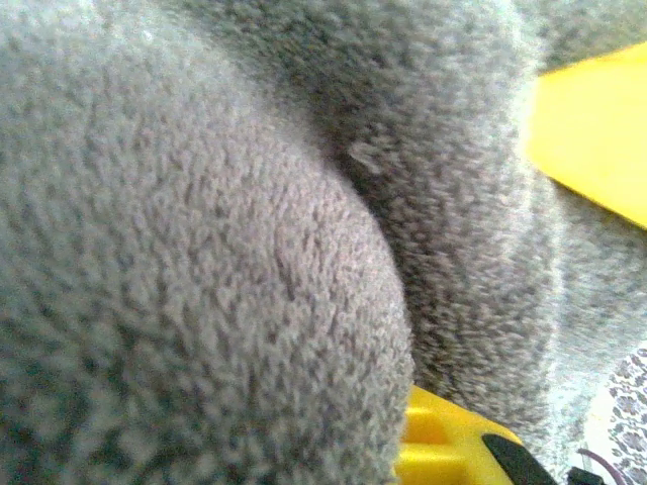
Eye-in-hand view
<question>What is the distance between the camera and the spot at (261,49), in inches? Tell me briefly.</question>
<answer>The spot at (261,49) lies at roughly 2.9 inches from the camera.</answer>
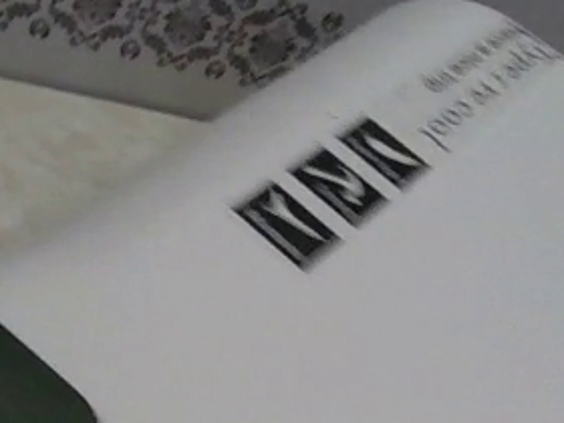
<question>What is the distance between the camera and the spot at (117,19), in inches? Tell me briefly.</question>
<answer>The spot at (117,19) lies at roughly 20.1 inches from the camera.</answer>
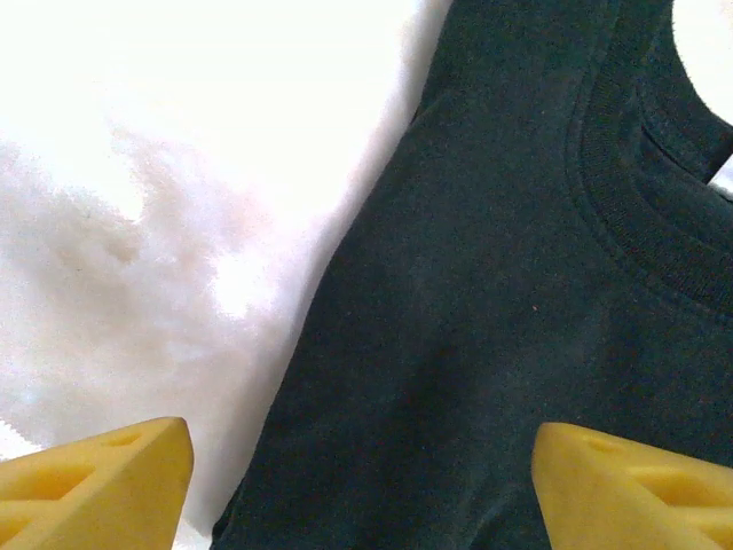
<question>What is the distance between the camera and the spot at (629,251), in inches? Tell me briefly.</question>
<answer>The spot at (629,251) lies at roughly 7.3 inches from the camera.</answer>
